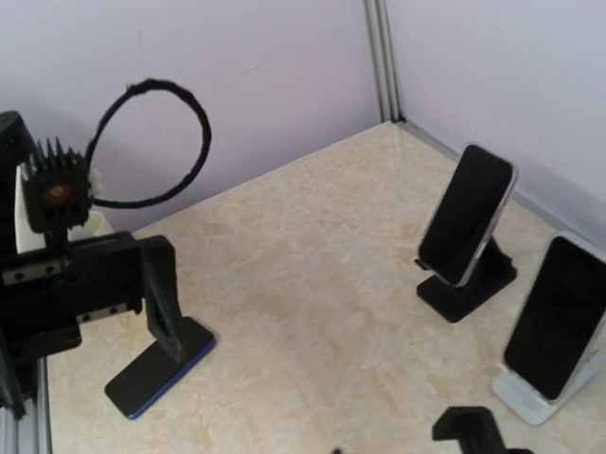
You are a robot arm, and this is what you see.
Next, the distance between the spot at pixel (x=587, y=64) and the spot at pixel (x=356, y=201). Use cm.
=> 38.6 centimeters
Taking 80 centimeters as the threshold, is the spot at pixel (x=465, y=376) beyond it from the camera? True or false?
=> false
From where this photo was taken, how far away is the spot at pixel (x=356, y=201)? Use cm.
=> 75.3 centimeters
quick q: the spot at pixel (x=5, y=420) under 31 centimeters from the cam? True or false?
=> false
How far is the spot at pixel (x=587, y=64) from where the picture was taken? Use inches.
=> 19.4 inches
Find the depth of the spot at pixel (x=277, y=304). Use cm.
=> 62.3 centimeters
